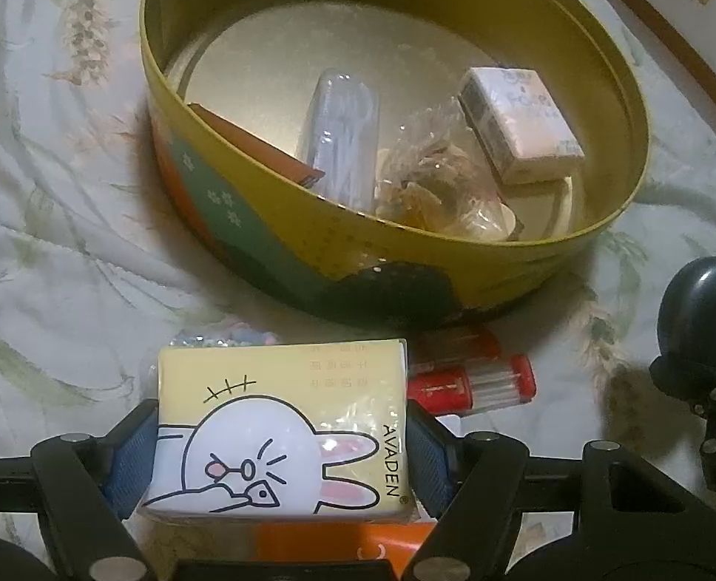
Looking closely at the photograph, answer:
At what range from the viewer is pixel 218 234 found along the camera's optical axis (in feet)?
0.772

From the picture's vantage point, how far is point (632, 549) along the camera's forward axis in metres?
0.062

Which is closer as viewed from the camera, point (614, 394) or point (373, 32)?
point (614, 394)

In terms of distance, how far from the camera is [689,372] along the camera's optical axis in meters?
0.206

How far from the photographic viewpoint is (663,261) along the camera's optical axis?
1.063 ft

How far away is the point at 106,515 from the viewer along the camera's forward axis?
0.069 meters

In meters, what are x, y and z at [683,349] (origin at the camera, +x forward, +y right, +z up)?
(0.210, 0.143, -0.026)

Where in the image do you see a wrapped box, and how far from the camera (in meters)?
(518, 122), 0.301 meters

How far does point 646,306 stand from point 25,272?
0.333 metres

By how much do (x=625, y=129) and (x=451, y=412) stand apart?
0.625 feet

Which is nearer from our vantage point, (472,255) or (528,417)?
(472,255)

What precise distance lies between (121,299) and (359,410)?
0.135m

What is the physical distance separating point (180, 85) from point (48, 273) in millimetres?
137

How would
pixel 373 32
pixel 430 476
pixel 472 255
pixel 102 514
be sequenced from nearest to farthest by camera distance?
pixel 102 514 < pixel 430 476 < pixel 472 255 < pixel 373 32

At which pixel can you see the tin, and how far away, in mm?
(545, 256), 214 mm

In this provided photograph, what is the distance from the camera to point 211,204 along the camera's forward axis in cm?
22.1

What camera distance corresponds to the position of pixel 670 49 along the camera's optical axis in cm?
176.1

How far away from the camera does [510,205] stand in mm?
312

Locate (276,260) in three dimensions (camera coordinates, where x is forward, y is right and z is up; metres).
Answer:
(0.226, -0.034, 0.012)

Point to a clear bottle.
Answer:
(342, 129)
